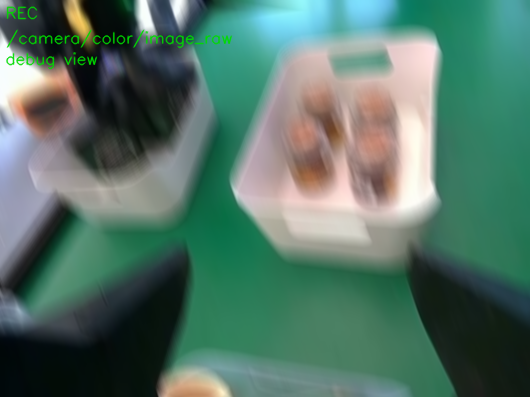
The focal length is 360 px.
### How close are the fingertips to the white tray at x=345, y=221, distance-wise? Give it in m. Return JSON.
{"answer_m": 0.129}

